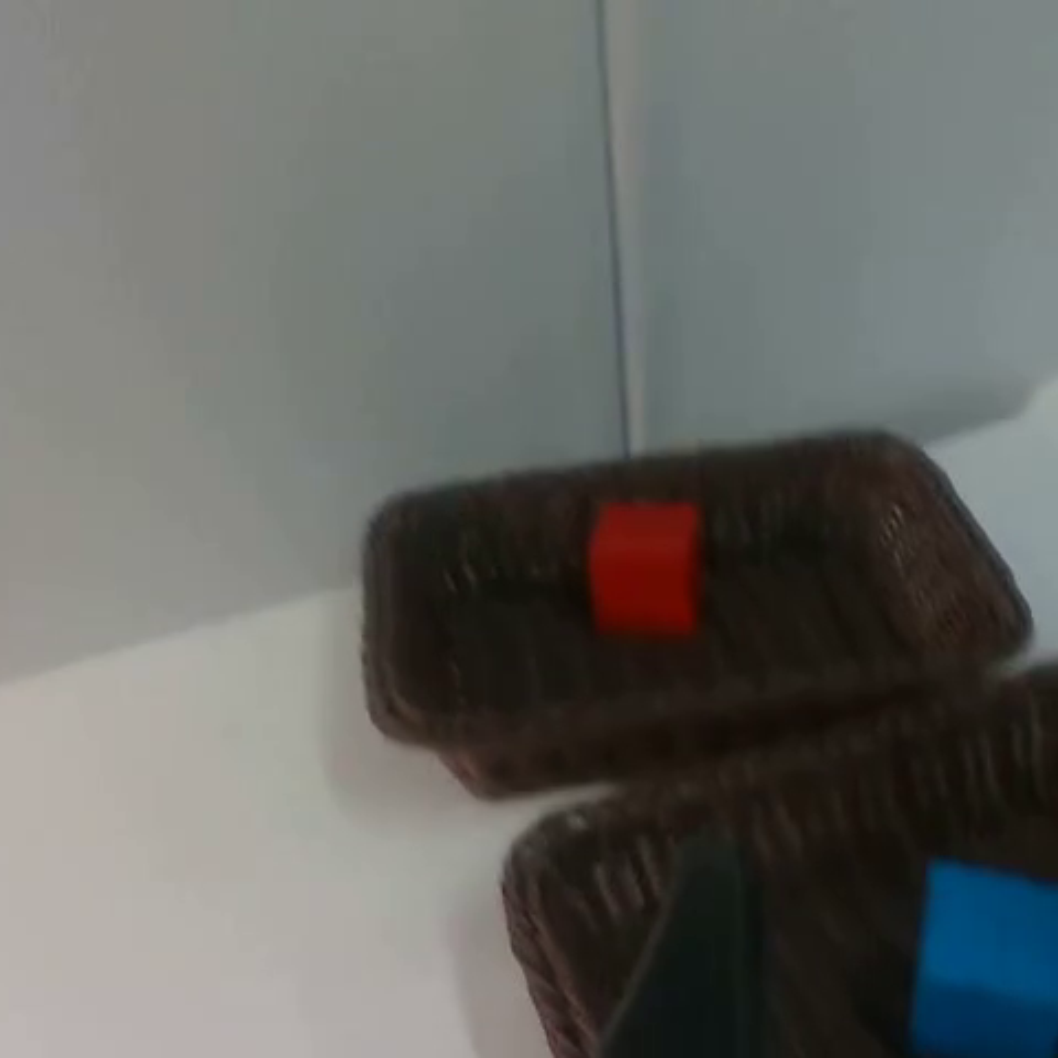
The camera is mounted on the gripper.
Turn the picture a full 360 degrees. Is the blue cube at [988, 959] now to the left or right of the red cube at [646, 565]? Answer: right
If the red cube at [646, 565] and the blue cube at [988, 959] swapped places, would the red cube at [646, 565] end up farther right in the picture? Answer: yes
